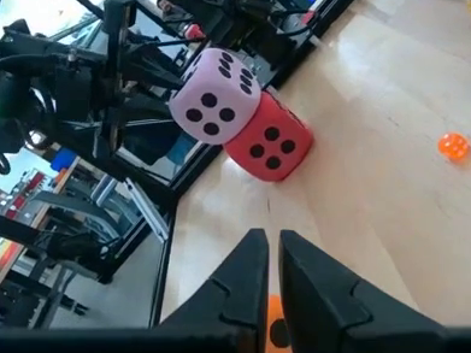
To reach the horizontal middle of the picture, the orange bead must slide left.
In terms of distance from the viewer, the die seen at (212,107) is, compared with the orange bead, farther.
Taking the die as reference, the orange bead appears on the right side in the photo.
